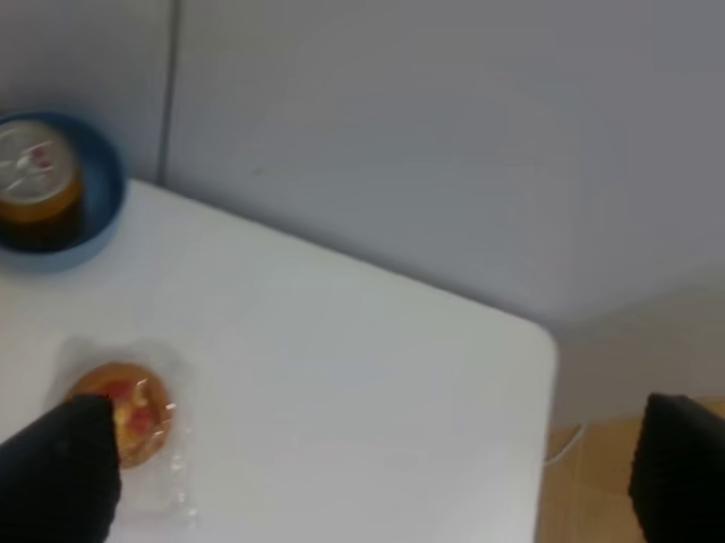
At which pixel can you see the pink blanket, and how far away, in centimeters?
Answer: I can't spot any pink blanket.
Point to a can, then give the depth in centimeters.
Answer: <40, 187>, 45.8 centimetres
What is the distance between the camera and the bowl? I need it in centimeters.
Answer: 53.2 centimetres
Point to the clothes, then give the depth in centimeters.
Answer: I can't tell, because I don't see any clothes.
